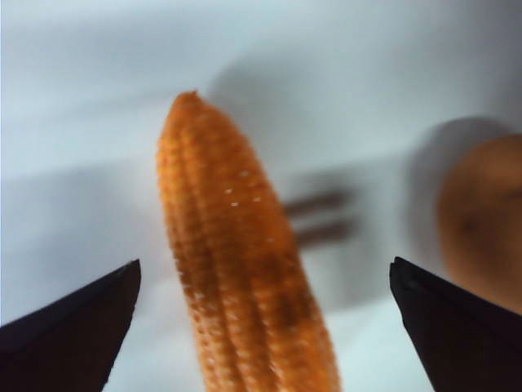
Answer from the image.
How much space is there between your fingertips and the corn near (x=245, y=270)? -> ~0.030 meters
